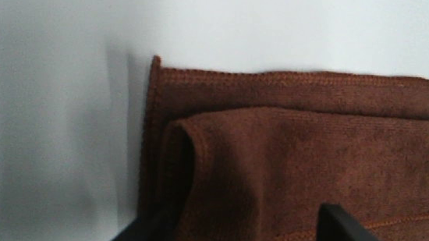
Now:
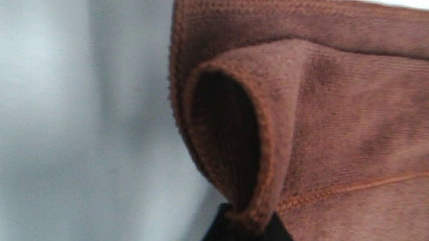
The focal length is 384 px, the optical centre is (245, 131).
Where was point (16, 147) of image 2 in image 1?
out of view
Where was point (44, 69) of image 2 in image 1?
out of view
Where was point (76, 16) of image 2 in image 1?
out of view
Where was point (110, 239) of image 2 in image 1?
out of view
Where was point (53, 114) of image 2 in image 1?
out of view
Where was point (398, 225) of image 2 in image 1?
out of view
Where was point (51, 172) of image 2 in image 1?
out of view
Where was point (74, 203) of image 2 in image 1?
out of view
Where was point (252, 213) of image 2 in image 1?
on the gripper
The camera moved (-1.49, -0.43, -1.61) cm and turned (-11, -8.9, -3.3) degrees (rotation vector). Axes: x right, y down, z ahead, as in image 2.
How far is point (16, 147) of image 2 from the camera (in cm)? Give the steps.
Same point in image 1: out of view, so can't triangulate
Depth ≈ 13.3 cm
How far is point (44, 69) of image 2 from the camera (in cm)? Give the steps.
Same point in image 1: out of view, so can't triangulate
Depth ≈ 12.9 cm
